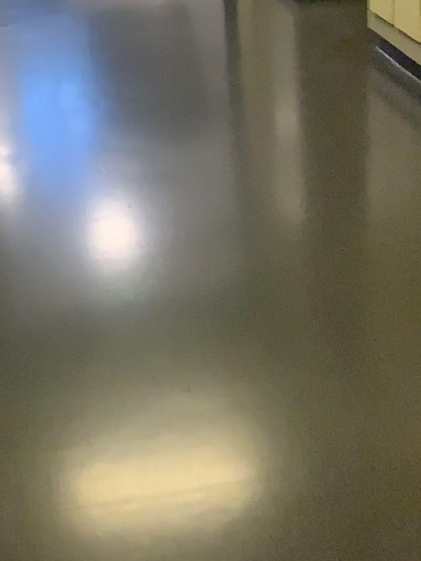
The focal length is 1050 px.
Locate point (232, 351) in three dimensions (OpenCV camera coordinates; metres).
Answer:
(0.06, 0.18, 2.77)

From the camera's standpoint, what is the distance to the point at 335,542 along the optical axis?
2.11 metres

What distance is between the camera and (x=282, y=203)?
3.55 meters

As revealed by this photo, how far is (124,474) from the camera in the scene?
2344 millimetres

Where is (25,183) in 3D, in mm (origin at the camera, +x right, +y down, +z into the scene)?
(-683, -357, 3835)

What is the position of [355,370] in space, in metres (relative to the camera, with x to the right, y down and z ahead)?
(0.36, 0.22, 2.64)

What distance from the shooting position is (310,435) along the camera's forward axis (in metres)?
2.43

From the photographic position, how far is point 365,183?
363cm

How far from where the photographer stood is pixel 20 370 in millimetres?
2734

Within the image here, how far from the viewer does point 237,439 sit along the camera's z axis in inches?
95.8

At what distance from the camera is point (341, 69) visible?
4.82m

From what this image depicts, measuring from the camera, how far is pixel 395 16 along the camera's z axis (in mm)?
4670
